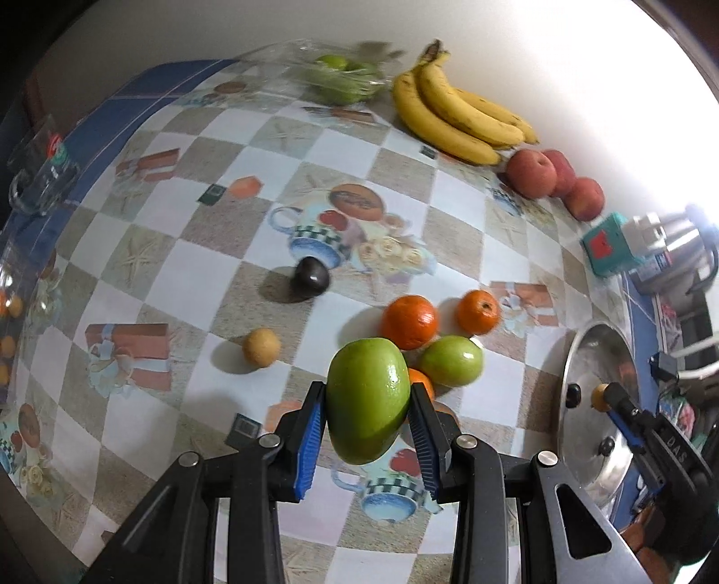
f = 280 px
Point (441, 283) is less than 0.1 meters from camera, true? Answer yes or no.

no

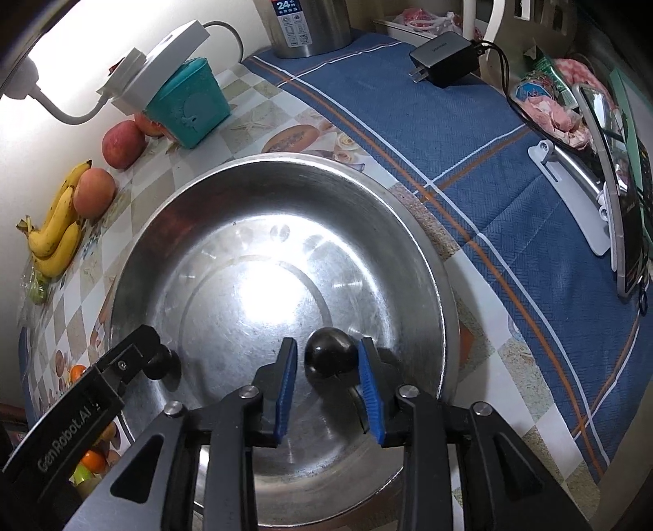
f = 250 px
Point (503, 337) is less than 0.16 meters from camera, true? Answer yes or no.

yes

